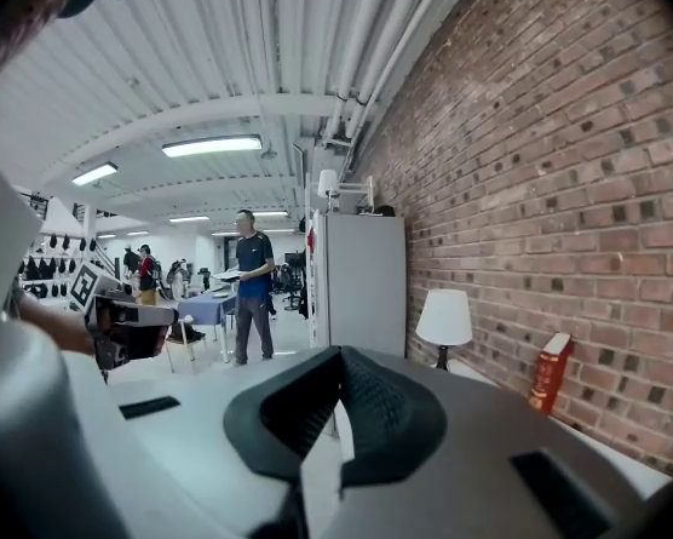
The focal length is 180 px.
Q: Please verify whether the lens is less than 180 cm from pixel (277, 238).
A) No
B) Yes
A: A) No
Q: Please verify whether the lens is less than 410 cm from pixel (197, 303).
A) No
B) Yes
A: B) Yes
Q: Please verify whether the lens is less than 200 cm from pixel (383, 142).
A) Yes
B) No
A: A) Yes
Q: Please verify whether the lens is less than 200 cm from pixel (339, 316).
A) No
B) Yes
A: B) Yes
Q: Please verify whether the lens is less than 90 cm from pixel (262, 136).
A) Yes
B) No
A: B) No
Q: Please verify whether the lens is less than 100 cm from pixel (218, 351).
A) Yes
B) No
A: B) No
